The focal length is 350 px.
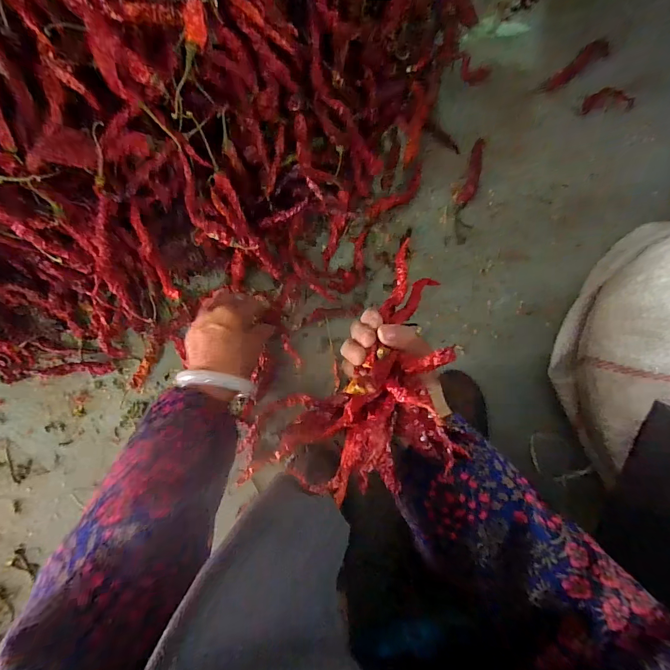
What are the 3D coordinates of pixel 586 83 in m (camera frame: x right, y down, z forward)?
(0.337, -0.337, 0.473)

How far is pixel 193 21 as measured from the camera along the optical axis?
0.869 ft

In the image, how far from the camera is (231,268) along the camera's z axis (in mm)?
409

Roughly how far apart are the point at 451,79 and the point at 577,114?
175 mm

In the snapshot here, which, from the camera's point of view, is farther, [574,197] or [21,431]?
[574,197]

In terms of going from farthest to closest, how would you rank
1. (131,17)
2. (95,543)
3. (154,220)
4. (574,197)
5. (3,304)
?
(574,197) > (3,304) > (154,220) > (131,17) > (95,543)

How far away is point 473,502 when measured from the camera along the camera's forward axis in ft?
0.867

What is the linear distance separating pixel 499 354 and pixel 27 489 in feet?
1.922

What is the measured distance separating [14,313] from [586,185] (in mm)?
724

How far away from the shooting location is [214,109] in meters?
0.341

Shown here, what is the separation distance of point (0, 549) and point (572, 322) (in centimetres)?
69.5

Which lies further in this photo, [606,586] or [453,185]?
[453,185]

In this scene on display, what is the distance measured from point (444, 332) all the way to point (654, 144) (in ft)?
1.223

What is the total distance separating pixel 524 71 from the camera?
484 millimetres

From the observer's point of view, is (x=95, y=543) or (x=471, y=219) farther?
(x=471, y=219)

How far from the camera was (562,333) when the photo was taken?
400 millimetres

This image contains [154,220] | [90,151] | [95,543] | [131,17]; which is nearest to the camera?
[95,543]

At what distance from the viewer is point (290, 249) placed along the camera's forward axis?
0.420 meters

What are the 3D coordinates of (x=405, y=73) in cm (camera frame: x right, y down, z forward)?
(8.8, -32.4, 43.8)

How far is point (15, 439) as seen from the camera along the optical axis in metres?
0.421

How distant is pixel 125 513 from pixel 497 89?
62.0cm

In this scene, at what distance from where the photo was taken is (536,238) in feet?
1.510

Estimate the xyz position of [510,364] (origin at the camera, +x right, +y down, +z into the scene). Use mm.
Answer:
(216, 36, 434)
